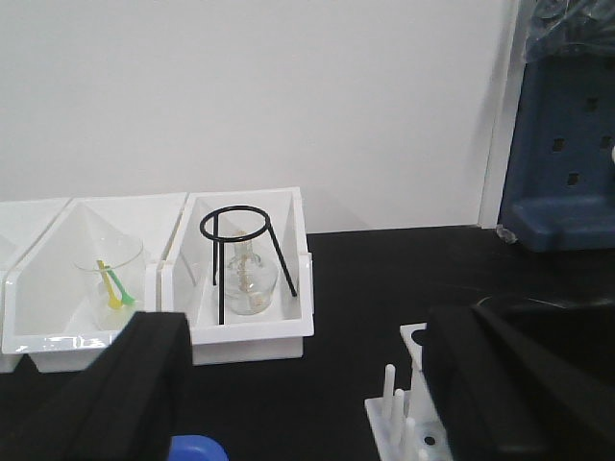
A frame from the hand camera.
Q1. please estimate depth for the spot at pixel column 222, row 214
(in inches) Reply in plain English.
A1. The spot at pixel column 222, row 214 is at a depth of 23.4 inches.

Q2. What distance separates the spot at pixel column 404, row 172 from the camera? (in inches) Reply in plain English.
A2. The depth at the spot at pixel column 404, row 172 is 28.8 inches.

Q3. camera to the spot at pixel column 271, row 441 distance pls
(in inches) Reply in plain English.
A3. In camera coordinates, the spot at pixel column 271, row 441 has a depth of 17.6 inches.

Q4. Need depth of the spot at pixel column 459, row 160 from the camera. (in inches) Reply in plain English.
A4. In camera coordinates, the spot at pixel column 459, row 160 has a depth of 28.6 inches.

